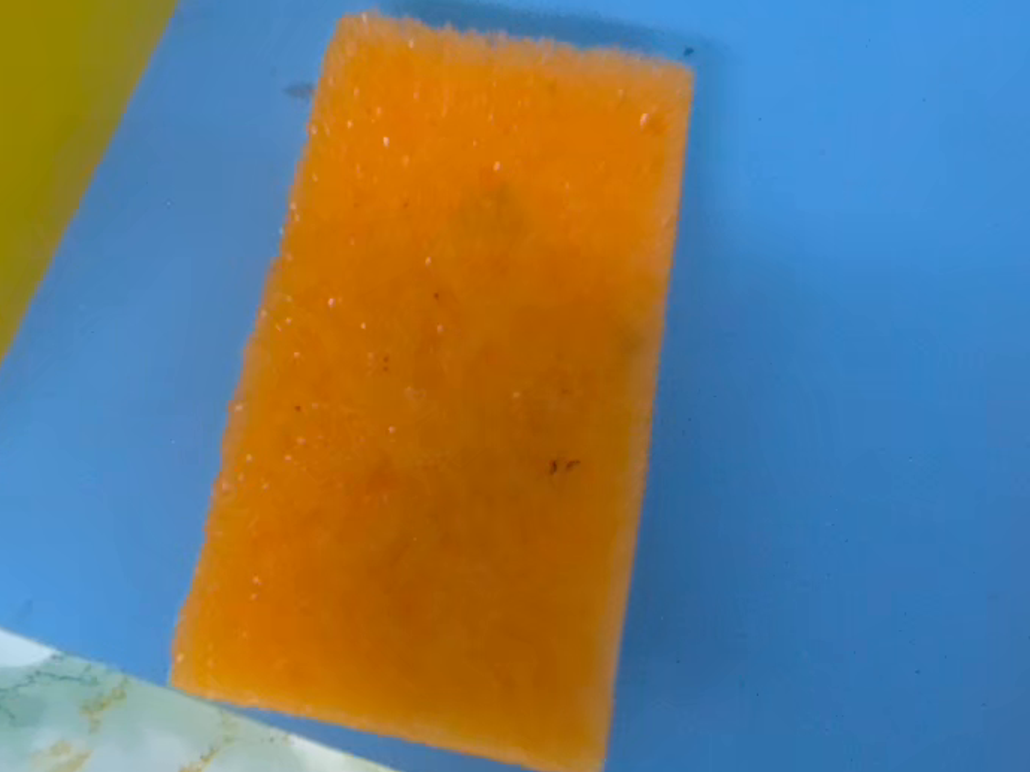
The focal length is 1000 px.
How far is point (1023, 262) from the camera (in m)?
0.193
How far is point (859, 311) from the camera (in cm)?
18.9
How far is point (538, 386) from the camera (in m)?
0.164
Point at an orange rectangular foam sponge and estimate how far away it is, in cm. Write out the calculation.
Position in the image: (438, 436)
Endpoints: (382, 731), (535, 42)
Size in pixels = √((535 - 382)² + (731 - 42)²) = 706 px
Physical size ≈ 11.5 cm
Distance from the camera = focal length · physical size / size in pixels = 1000 · 11.5 / 706 = 16.3 cm
